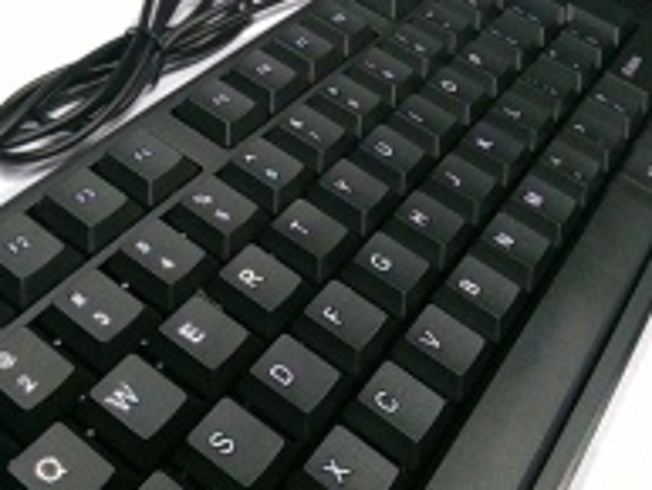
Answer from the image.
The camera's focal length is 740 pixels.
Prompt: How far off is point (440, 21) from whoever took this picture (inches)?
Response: 9.4 inches

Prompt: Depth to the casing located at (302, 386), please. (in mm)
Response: 141 millimetres

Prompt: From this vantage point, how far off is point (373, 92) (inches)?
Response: 8.1 inches

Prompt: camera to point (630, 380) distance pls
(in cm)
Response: 18.4 centimetres

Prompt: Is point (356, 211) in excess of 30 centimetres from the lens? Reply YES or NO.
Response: NO

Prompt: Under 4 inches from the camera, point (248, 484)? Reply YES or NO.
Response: NO

